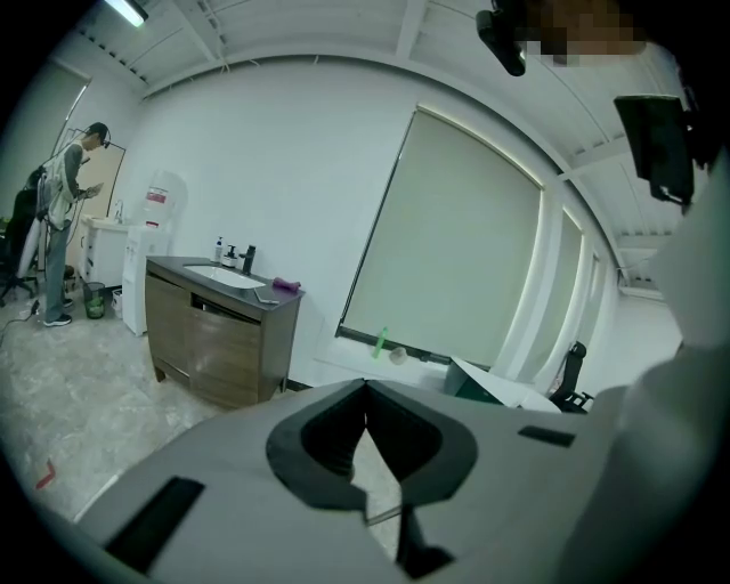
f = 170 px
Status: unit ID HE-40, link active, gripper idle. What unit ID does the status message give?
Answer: Unit ID HE-40
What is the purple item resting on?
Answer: It is resting on the dark countertop of the wooden vanity, beside the basin.
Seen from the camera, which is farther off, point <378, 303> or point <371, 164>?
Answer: point <378, 303>
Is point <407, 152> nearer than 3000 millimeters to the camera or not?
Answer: Yes
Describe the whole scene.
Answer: A wide-angle view shows a white-walled room with a wooden vanity, a water dispenser and large windows covered by pale blinds. A person in a dark cap stands on the far left, looking down at something in their hands. Part of a grey and black gripper fills the bottom of the view.
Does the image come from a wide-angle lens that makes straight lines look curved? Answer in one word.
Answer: Yes
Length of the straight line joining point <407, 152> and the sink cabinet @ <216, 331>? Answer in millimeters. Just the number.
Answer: 1694
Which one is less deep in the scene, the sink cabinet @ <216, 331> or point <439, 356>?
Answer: sink cabinet @ <216, 331>
